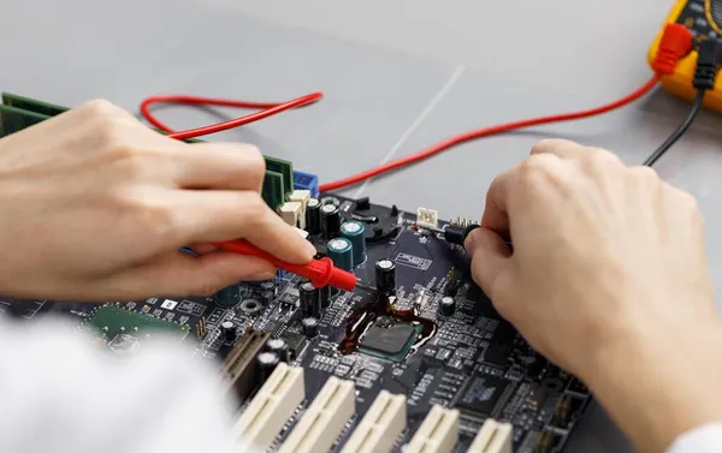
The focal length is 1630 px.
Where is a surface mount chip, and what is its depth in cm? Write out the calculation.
Pixel: (129, 326)
Endpoints: (88, 322), (187, 331)
Span in pixels = √((187 - 88)² + (331 - 322)²) = 99 px
Physical span ≈ 4.4 cm
Distance from the camera = focal length × physical span / span in pixels = 1630 × 4.4 / 99 = 72.4 cm
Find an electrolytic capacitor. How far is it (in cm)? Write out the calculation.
Pixel: (355, 238)
Endpoints: (350, 220), (361, 262)
Span in pixels = √((361 - 350)² + (262 - 220)²) = 43 px
Physical span ≈ 2.0 cm
Distance from the camera = focal length × physical span / span in pixels = 1630 × 2.0 / 43 = 75.8 cm
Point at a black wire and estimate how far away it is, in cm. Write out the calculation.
Pixel: (679, 130)
Endpoints: (649, 166), (705, 90)
Span in pixels = √((705 - 649)² + (166 - 90)²) = 94 px
Physical span ≈ 5.0 cm
Distance from the camera = focal length × physical span / span in pixels = 1630 × 5.0 / 94 = 86.7 cm
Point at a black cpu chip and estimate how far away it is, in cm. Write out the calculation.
Pixel: (389, 339)
Endpoints: (359, 344), (416, 333)
Span in pixels = √((416 - 359)² + (344 - 333)²) = 58 px
Physical span ≈ 2.5 cm
Distance from the camera = focal length × physical span / span in pixels = 1630 × 2.5 / 58 = 70.3 cm
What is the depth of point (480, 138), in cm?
87.4
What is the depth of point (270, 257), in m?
0.686
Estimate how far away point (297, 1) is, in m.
0.987
